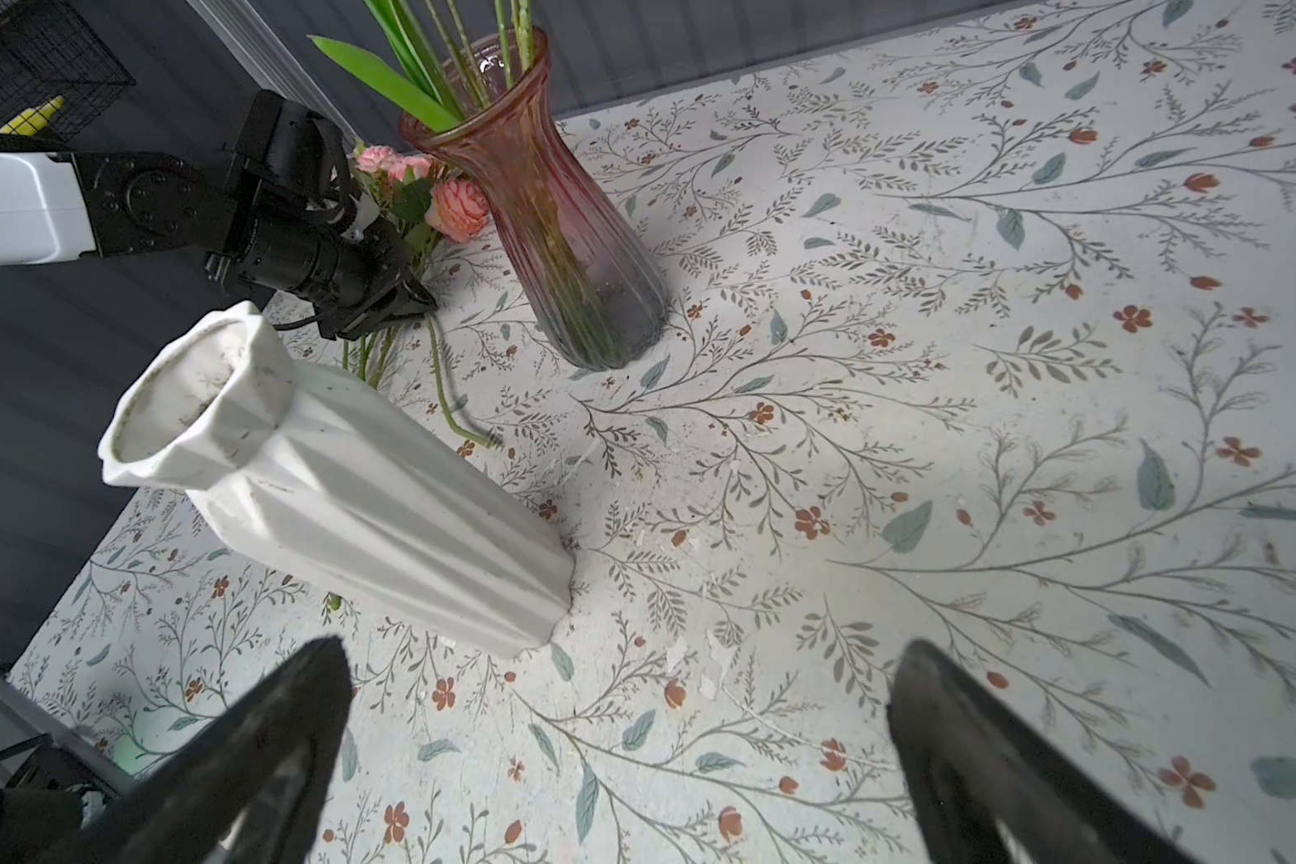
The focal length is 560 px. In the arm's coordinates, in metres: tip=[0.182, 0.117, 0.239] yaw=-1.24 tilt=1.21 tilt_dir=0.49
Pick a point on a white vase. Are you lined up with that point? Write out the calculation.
White vase: at (369, 507)
Where the gripper would land if lowered straight down: (814, 790)
Error right in the picture ≈ -0.134 m
Error up in the picture ≈ 0.082 m
Picture right, in the arm's axes = (cos(yaw), sin(yaw)) = (cos(-1.24), sin(-1.24)) = (0.325, -0.946)
Picture up, in the arm's axes = (-sin(yaw), cos(yaw)) = (0.946, 0.325)
Move = error right × picture right + error up × picture up = -0.134 × (0.325, -0.946) + 0.082 × (0.946, 0.325) = (0.034, 0.153) m
Goal = tip + move = (0.182, 0.117) + (0.034, 0.153) = (0.216, 0.270) m
Distance to move = √(0.034² + 0.153²) = 0.157 m
Lined up (within 0.02 m)? 0.157 ≥ 0.02, so no
